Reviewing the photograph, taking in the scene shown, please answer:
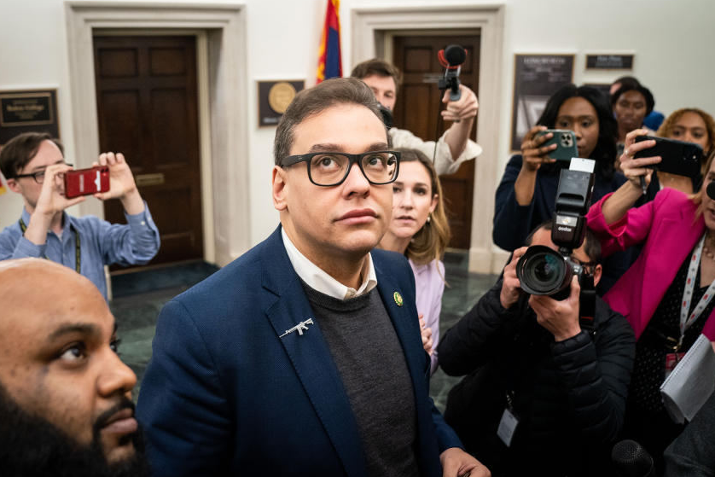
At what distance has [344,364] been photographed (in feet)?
5.15

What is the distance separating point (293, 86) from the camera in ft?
23.5

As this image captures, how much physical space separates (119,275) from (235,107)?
7.14ft

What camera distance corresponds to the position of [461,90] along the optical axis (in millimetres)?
3465

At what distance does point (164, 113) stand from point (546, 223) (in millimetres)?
5557

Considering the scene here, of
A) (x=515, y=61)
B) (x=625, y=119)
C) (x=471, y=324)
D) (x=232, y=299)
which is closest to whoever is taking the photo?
(x=232, y=299)

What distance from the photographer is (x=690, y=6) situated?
6397 mm

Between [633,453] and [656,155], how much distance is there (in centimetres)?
158

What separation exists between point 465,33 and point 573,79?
53.0 inches

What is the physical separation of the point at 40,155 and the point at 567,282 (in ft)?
7.59

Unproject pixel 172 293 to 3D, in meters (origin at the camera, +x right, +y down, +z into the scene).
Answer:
(-1.84, 0.55, 6.70)

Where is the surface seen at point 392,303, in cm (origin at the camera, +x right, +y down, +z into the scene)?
(9, 17, 175)

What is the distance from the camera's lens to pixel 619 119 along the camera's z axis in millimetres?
5498

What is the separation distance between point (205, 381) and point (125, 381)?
1.04ft

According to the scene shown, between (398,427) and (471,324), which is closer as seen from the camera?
(398,427)

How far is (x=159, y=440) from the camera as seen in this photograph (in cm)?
139

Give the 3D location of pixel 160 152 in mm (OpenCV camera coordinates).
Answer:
(-2100, -920, 7189)

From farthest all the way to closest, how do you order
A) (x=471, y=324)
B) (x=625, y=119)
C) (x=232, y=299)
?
(x=625, y=119)
(x=471, y=324)
(x=232, y=299)

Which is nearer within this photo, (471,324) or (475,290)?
(471,324)

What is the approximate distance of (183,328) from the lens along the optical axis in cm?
140

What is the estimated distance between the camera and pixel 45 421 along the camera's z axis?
1.00 m

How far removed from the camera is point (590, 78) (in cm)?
671

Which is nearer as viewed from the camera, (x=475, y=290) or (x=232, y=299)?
(x=232, y=299)
